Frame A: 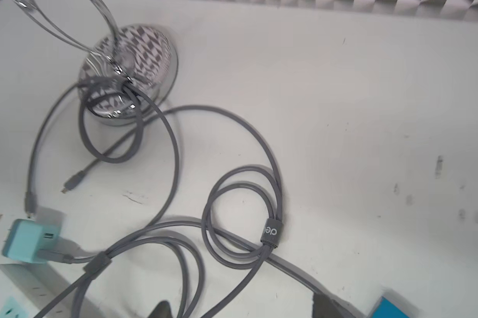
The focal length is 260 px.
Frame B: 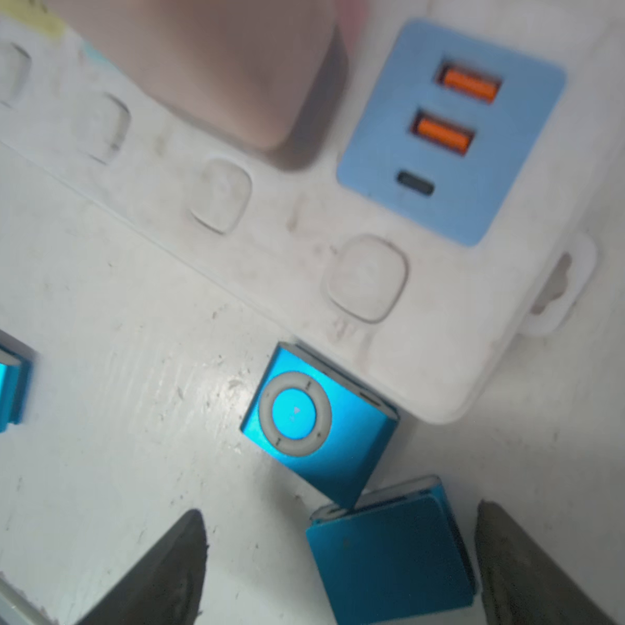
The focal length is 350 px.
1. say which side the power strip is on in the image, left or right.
Right
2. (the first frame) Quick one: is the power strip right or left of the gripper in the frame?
Left
